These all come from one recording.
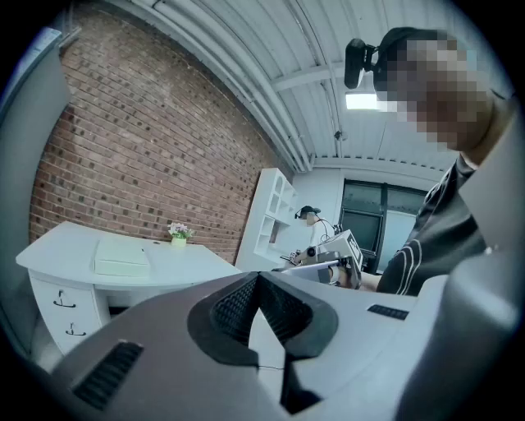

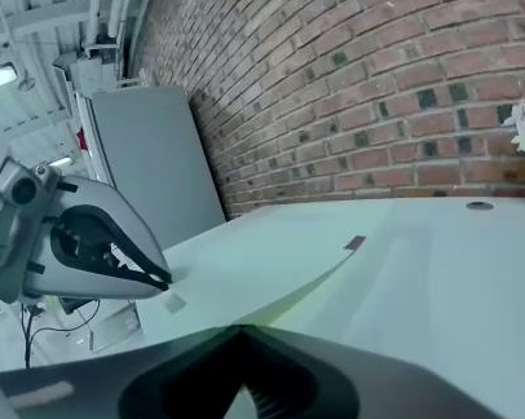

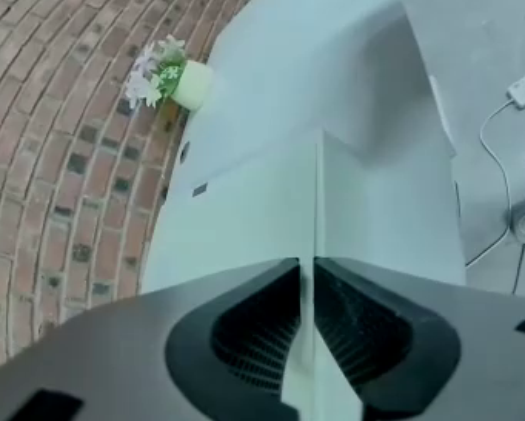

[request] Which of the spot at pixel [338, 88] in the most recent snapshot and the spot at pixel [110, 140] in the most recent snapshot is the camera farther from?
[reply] the spot at pixel [110, 140] in the most recent snapshot
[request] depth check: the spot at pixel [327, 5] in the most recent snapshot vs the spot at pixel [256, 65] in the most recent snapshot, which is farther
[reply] the spot at pixel [256, 65] in the most recent snapshot
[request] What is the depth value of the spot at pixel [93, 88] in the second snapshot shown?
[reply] 168.0 cm
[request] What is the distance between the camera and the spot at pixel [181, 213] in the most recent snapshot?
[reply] 26.9 cm
